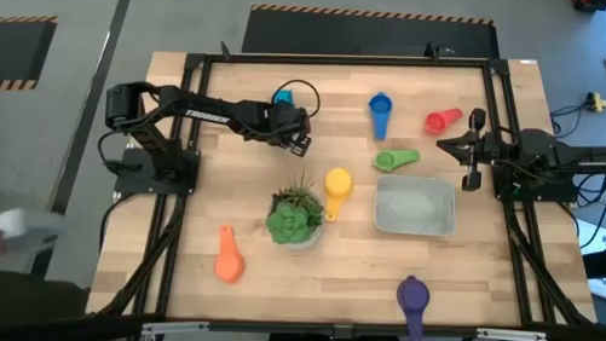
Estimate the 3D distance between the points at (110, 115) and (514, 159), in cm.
81.5
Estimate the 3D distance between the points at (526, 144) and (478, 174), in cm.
11.8
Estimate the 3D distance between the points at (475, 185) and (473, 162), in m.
0.059
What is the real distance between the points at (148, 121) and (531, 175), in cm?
83.4
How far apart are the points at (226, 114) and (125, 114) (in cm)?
18.1
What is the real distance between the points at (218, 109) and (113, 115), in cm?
18.2
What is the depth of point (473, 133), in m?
0.878
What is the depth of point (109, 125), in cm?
68.5
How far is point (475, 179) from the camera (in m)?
0.835
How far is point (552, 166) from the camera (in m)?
0.849
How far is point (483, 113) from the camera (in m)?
0.883
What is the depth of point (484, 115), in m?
0.883
